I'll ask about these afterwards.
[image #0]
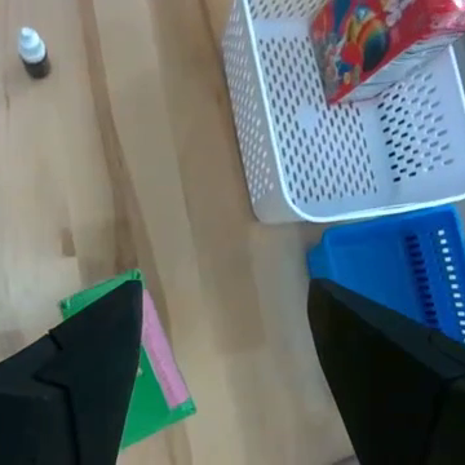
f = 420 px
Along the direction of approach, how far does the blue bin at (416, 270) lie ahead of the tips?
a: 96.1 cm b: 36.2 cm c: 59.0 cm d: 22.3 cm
d
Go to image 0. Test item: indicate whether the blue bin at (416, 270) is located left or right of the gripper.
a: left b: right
b
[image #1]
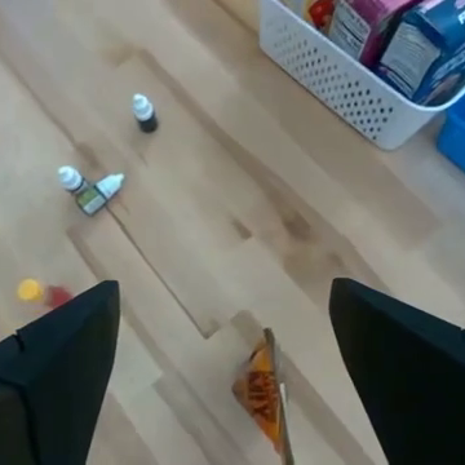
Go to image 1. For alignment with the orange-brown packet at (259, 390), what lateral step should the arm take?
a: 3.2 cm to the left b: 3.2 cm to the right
b
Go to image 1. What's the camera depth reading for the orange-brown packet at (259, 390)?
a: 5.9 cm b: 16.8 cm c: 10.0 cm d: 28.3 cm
d
